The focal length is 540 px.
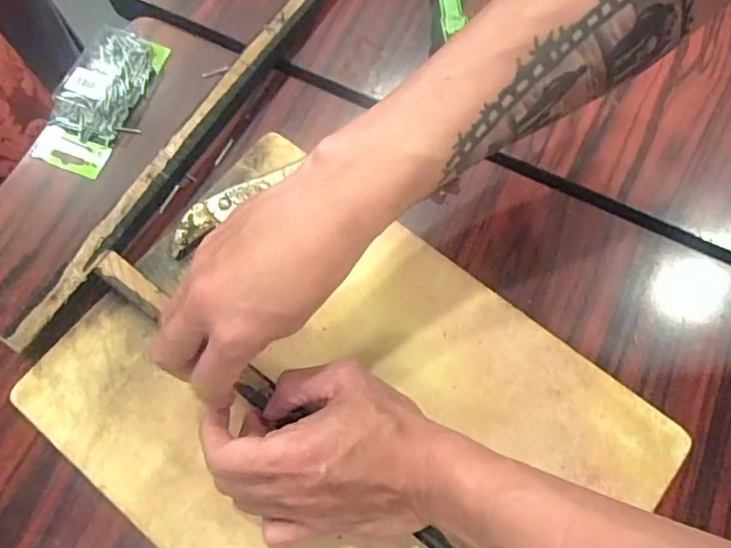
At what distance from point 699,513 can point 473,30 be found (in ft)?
1.03

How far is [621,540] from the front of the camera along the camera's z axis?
200mm

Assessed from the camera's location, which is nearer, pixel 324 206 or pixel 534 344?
pixel 324 206

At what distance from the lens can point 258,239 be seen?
0.25 metres

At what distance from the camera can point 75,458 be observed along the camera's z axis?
33.2cm

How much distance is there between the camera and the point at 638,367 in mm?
363

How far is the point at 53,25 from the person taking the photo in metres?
0.90

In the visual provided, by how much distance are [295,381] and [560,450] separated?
0.17m

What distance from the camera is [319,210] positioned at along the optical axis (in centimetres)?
25.4

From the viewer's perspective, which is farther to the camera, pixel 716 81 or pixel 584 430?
pixel 716 81

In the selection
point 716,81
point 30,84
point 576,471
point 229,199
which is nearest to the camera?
point 576,471

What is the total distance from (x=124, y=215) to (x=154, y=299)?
65 millimetres

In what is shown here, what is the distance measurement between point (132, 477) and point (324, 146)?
0.23 m

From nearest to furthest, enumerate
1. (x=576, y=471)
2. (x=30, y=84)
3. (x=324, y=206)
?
1. (x=324, y=206)
2. (x=576, y=471)
3. (x=30, y=84)

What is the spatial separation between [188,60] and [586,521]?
42.4cm

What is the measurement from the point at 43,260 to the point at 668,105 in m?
0.48

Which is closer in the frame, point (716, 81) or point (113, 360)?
point (113, 360)

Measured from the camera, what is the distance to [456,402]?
347 millimetres

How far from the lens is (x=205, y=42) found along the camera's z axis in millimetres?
446

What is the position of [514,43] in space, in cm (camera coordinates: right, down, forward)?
(6.9, -10.6, 24.9)

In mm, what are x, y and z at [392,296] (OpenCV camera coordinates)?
(18, 15, 369)

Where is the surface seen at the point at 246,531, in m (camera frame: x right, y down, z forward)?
(-0.070, 0.151, 0.318)

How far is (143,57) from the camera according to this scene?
431 mm
